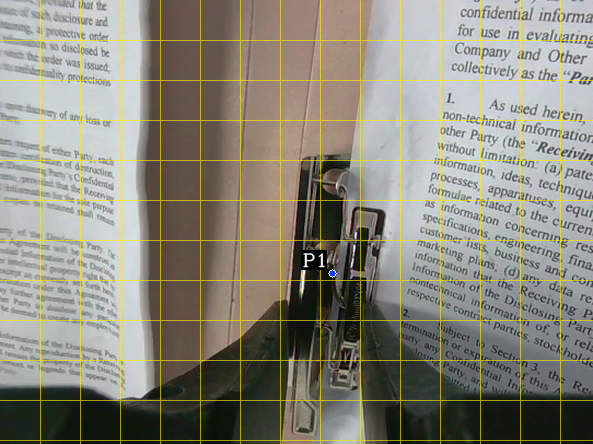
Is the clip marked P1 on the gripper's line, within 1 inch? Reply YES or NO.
YES
